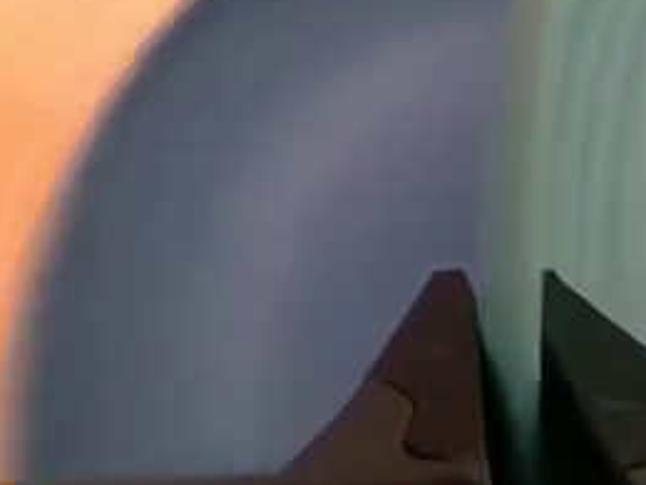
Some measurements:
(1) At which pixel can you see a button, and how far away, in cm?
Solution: I can't see the button here.
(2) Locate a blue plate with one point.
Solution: [267, 217]
